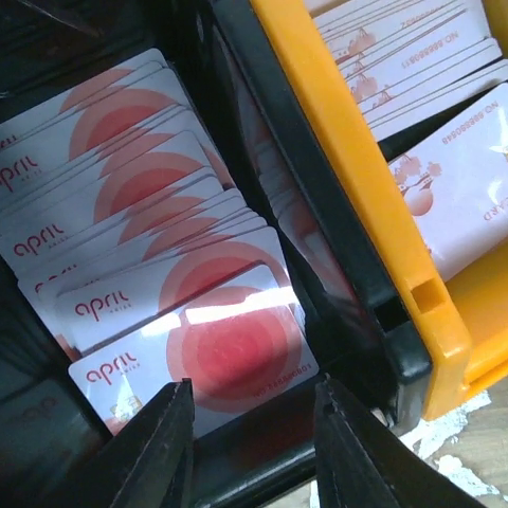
teleop check: sideways distance from claw to the white VIP card at column 481, row 179? Measure in centimetres. Use signs: + is right.
=> 9.2
How far ahead of the fingertips is the white VIP card at column 481, row 179, measured along the gripper's pointing direction? Measure in centimetres.
=> 9.2
For the white VIP card at column 481, row 179, give the up-or-down offset from the gripper's boresight in the wrist image. Measure in centimetres. Positive means up.
=> 2.9
